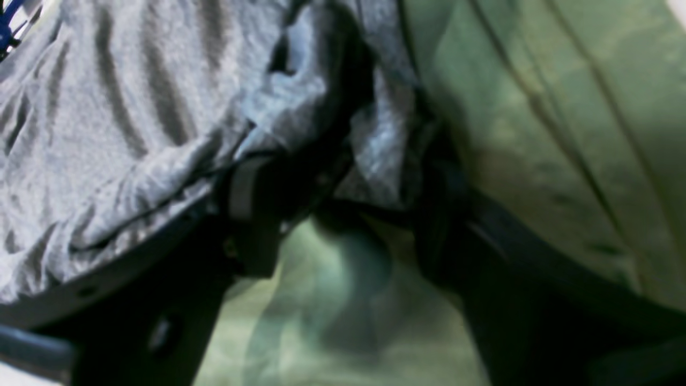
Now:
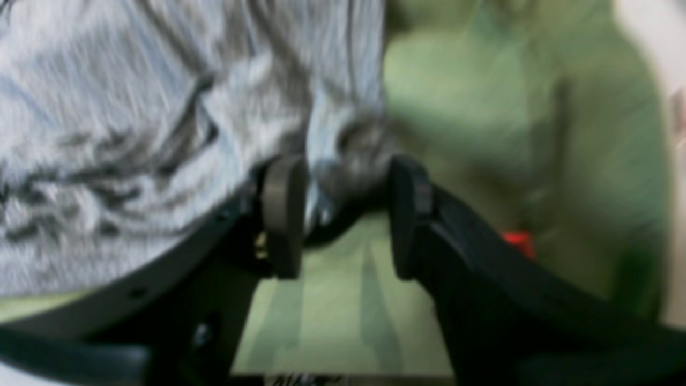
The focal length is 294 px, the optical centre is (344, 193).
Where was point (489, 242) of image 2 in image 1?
on the gripper
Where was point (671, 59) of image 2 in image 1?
out of view
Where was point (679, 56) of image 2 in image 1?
out of view
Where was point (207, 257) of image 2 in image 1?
on the gripper
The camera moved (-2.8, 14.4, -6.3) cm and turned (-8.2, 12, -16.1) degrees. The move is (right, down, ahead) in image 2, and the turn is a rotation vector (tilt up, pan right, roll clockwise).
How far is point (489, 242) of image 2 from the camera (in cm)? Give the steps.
Match in image 1: it moves with the camera, so can't triangulate
Estimated depth: about 6.8 cm
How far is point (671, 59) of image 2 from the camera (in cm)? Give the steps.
Match in image 1: out of view, so can't triangulate
Estimated depth: about 15.3 cm
